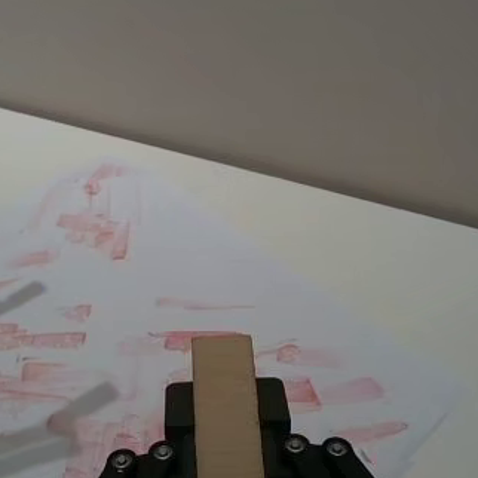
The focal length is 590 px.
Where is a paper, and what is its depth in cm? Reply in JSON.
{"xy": [109, 278], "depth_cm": 34.9}
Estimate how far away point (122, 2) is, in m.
0.41
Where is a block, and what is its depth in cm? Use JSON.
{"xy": [224, 428], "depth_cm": 15.0}
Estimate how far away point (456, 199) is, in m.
0.38
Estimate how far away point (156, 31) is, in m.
0.41
